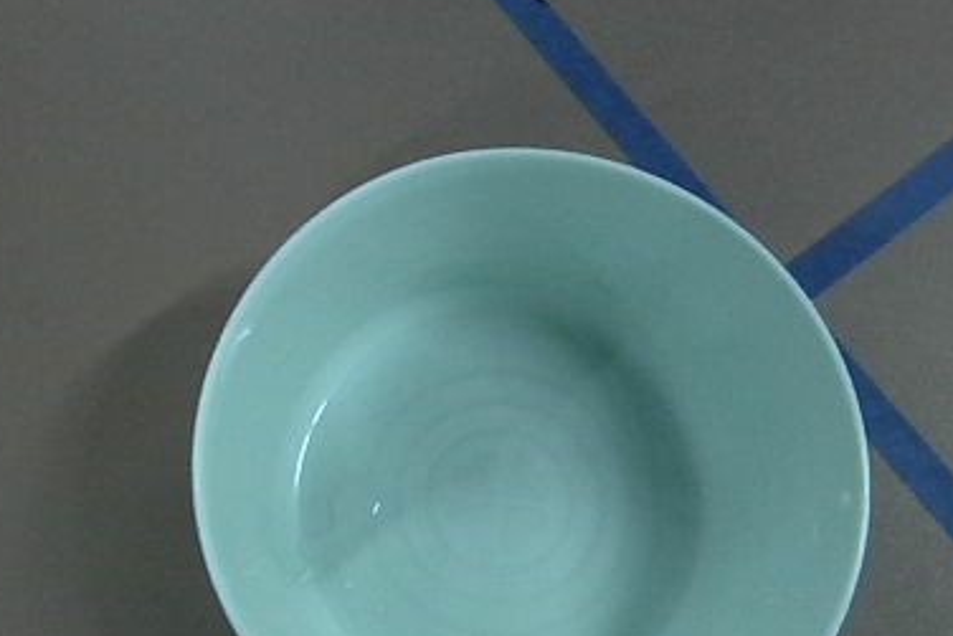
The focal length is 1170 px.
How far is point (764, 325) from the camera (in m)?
0.220
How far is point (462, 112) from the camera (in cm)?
27.0
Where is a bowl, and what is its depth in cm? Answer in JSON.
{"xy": [528, 434], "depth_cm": 24.7}
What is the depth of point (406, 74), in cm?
27.2
